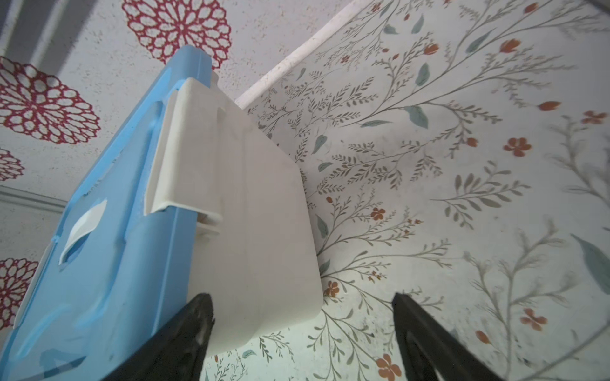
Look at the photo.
The z-distance from the camera to point column 138, row 90 is 46.4 centimetres.
Along the optical axis, point column 366, row 15 is offset behind point column 419, row 104 by 10.9 centimetres.
From the viewpoint of this photo, point column 325, row 189 is 28.1 centimetres away.
